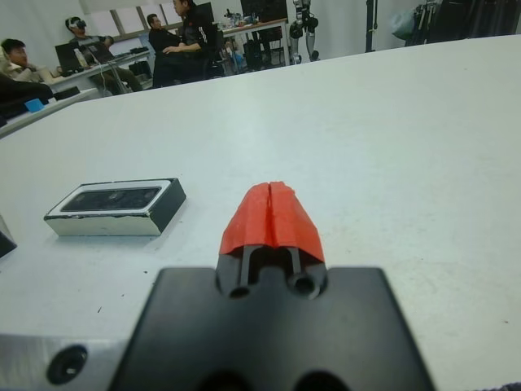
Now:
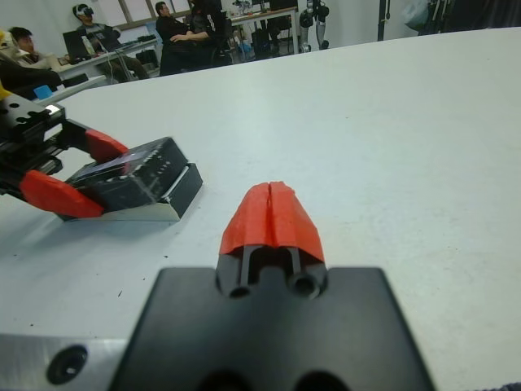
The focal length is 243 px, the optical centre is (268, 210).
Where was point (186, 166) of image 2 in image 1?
[168, 181]
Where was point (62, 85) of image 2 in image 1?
[53, 98]
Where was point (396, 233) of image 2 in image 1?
[367, 244]
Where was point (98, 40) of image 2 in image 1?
[91, 52]
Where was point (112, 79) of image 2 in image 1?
[105, 90]
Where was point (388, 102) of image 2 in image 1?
[368, 113]
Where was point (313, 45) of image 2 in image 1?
[304, 55]
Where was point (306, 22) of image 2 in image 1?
[296, 33]
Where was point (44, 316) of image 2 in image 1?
[25, 333]
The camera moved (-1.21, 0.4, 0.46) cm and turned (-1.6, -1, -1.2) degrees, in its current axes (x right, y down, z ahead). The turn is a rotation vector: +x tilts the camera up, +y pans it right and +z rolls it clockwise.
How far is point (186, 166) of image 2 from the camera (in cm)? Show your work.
In image 1: (168, 181)
Lens distortion: small
Without the rotation = (168, 181) rotated by (1.6, 1, 1.2) degrees = (173, 172)
Disparity in x = 173 - 186 = -13 px
Pixels from centre = 173 - 268 = -95 px
Depth = (focal length * move right - pixels from centre * move ahead) / disparity = (243 * (-1.21) - (-95) * 0.46) / (-13) = (-294.03 - (-43.7)) / (-13) = -250.33 / (-13) = 19.3 cm
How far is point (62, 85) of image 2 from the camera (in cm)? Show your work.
In image 1: (53, 98)
Lens distortion: small
Without the rotation = (53, 98) rotated by (1.6, 1, 1.2) degrees = (60, 87)
Disparity in x = 60 - 62 = -2 px, too small to triangulate
Estimated depth ≈ 91.3 cm
